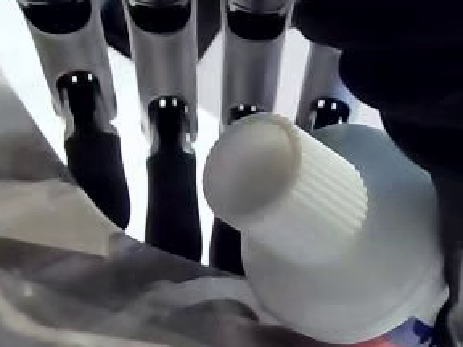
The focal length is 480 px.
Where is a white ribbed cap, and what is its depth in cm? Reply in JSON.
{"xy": [301, 211], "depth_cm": 9.0}
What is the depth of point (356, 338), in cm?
10.6
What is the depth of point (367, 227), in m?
0.095
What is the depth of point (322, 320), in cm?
10.6
